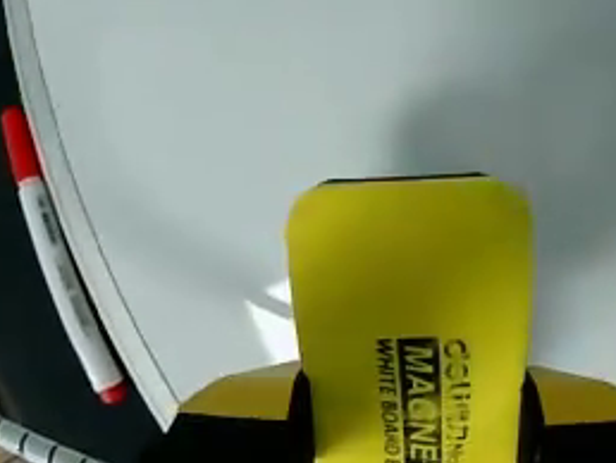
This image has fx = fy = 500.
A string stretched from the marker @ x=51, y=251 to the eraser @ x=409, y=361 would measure 0.185 m.
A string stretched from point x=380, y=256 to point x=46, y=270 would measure 0.185 m.
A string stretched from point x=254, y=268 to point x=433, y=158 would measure 0.078 m.
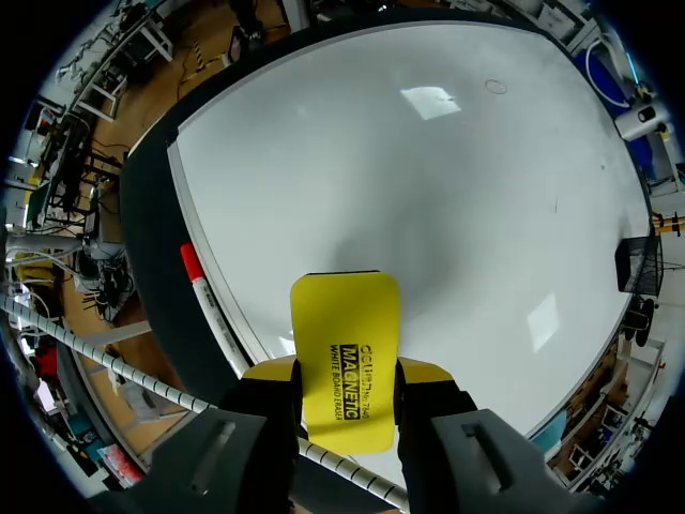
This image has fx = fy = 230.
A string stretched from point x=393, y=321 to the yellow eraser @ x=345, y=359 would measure 0.026 m.
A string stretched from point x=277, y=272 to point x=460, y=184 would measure 0.171 m.
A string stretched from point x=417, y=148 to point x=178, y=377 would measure 0.346 m.
